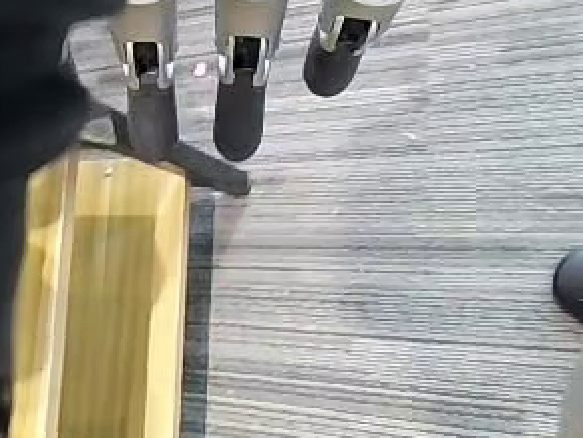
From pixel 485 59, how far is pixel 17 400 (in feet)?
1.56

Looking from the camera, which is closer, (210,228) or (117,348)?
(117,348)

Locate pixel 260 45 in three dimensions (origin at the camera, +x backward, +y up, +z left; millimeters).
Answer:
(-142, 41, 7)

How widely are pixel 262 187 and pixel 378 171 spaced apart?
0.12 m

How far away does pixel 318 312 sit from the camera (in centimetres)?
60.4

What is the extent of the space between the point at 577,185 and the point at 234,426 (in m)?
0.39

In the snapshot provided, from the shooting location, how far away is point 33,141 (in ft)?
0.17

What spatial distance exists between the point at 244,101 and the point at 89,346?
1.529ft

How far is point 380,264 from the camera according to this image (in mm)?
587

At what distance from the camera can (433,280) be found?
57.2 cm

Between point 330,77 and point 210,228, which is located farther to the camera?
point 210,228

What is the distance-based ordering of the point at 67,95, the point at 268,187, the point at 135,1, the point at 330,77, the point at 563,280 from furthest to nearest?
1. the point at 268,187
2. the point at 563,280
3. the point at 330,77
4. the point at 135,1
5. the point at 67,95

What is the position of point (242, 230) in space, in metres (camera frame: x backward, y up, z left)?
(-0.636, -0.011, 0.053)

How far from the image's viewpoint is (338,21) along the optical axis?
0.14 m

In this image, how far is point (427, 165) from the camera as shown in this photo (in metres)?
0.58

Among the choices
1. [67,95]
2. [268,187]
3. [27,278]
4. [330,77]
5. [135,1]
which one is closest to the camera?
[67,95]

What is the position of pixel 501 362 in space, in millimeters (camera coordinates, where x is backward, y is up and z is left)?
(-550, -118, -172)

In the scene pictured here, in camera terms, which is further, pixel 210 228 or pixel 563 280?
pixel 210 228

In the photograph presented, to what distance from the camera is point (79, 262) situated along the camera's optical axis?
57.6 cm

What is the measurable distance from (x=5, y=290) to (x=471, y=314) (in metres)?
0.54

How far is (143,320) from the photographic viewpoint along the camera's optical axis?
55.5 cm

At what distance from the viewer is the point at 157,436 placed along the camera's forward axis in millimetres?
545

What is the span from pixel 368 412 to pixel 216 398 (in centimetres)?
15.4
